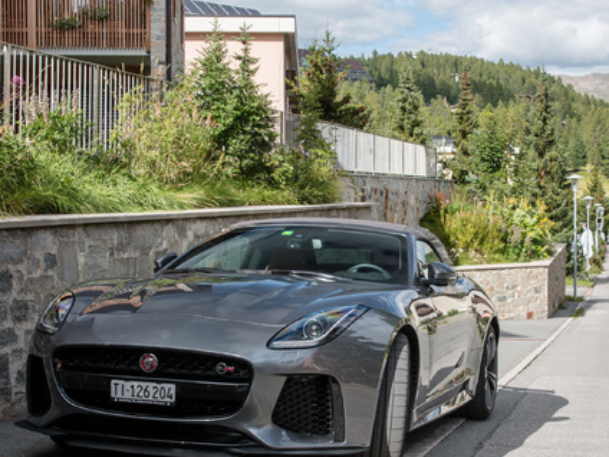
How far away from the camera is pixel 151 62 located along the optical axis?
25.3 meters

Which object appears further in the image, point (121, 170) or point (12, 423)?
point (121, 170)

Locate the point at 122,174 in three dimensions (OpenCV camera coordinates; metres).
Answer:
(-1.94, -0.58, 10.66)

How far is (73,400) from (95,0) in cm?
2224

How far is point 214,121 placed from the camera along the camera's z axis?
1415 cm

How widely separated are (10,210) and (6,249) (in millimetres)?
628

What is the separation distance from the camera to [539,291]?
28140 millimetres

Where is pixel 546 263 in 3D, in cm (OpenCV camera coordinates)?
(699, 101, 2803)

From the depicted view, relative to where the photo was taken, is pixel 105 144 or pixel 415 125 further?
pixel 415 125

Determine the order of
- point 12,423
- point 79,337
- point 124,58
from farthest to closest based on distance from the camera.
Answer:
1. point 124,58
2. point 12,423
3. point 79,337

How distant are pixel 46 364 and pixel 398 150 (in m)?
22.1

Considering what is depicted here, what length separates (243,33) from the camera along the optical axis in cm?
1740

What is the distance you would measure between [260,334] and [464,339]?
2472mm

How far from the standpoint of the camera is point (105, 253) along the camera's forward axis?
27.6 ft

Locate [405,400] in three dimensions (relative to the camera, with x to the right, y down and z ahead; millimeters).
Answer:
(555, 941, 5337)

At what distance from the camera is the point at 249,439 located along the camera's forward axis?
471 cm

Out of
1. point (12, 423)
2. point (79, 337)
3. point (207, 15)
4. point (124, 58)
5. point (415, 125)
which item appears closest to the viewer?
point (79, 337)

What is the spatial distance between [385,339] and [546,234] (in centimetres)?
2663

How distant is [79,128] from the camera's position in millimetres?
10461

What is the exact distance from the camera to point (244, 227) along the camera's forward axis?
266 inches

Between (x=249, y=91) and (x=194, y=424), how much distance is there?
10.4 meters

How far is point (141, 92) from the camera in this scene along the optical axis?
1225cm

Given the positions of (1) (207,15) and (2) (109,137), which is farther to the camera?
(1) (207,15)
